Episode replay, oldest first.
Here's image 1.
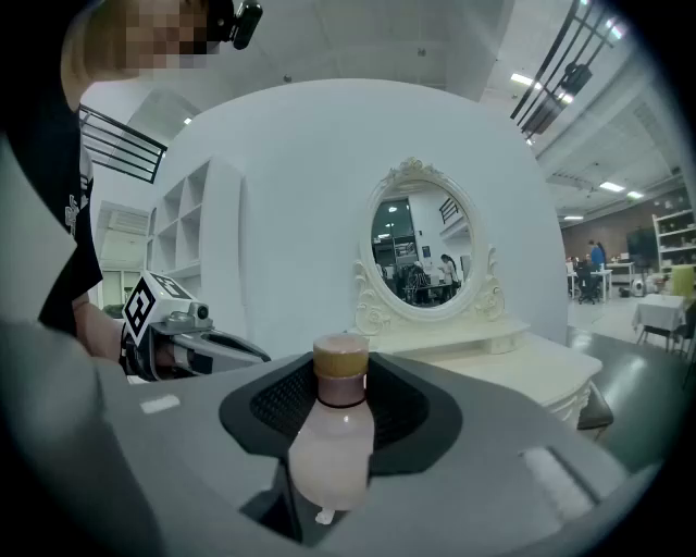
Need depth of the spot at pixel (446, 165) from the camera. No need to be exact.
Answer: 61cm
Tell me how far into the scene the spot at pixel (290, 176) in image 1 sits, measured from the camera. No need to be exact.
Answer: 81cm
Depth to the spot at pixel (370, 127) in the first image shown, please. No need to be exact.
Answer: 69cm
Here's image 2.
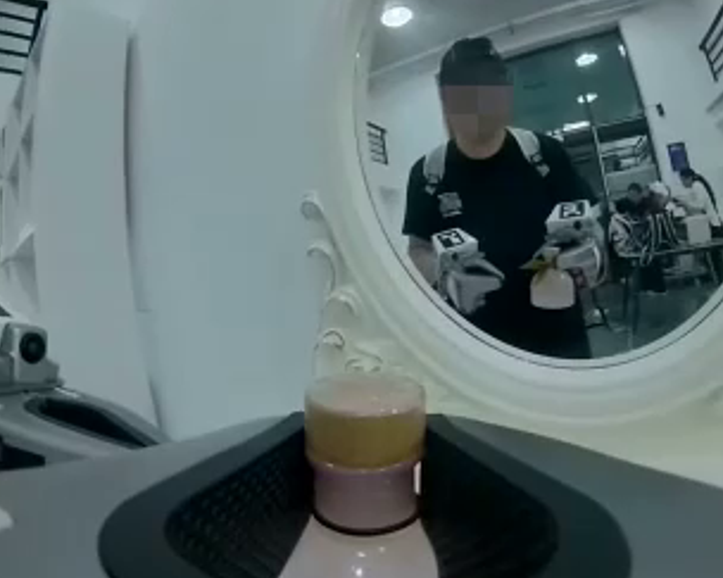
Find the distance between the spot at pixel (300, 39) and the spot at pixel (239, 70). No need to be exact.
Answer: 16cm
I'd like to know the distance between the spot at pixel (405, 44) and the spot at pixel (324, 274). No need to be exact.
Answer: 31cm
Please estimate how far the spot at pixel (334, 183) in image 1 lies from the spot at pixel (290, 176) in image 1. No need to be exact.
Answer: 28cm
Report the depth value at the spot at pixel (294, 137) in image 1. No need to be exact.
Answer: 81cm
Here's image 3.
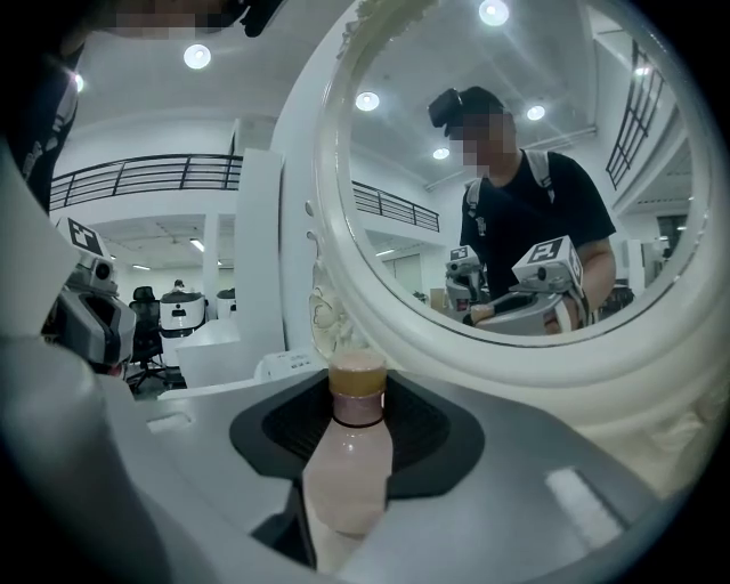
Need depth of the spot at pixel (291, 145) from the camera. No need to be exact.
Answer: 77cm
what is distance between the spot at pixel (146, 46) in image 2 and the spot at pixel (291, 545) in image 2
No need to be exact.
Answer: 116cm
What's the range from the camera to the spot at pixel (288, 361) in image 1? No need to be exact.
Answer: 9cm
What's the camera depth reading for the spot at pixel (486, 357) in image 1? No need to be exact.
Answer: 46cm
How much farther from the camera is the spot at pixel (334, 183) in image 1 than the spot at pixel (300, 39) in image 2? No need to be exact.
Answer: 29cm
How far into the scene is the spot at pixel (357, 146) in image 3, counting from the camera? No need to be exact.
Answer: 332cm
